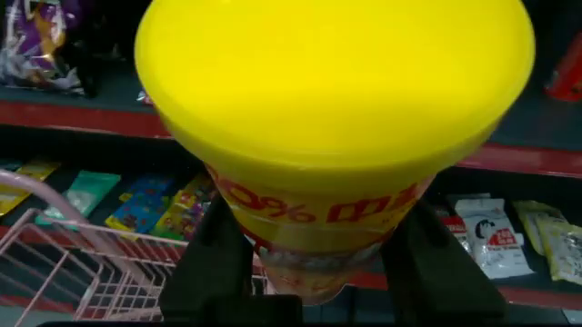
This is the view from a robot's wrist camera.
I need the actual distance from the spot at pixel column 196, row 211 to the spot at pixel column 44, row 113, not the on-screen one. 0.426 meters
I need the actual distance from the spot at pixel column 548, row 223 to the spot at pixel column 125, row 64, not the on-screen one. 1.191 meters
I need the actual distance from the spot at pixel column 45, row 167 to the spot at pixel column 517, row 263, not the on-screen one. 1.462 meters
